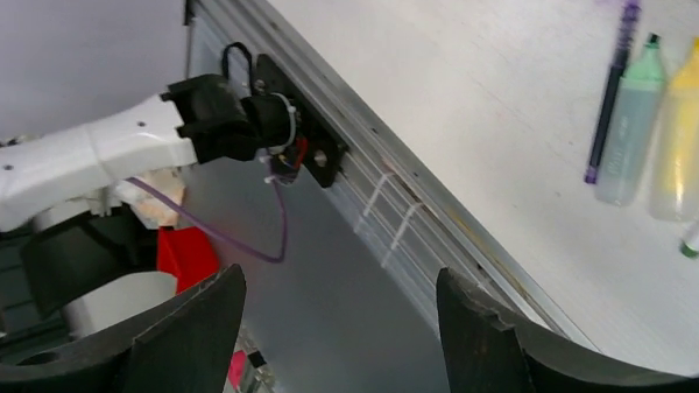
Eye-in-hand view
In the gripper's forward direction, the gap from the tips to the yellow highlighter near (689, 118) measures 126 millimetres.
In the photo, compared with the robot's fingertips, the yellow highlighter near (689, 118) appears higher.
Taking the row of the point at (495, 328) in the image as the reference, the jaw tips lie above it.
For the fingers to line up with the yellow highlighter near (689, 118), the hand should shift 191 millimetres right.
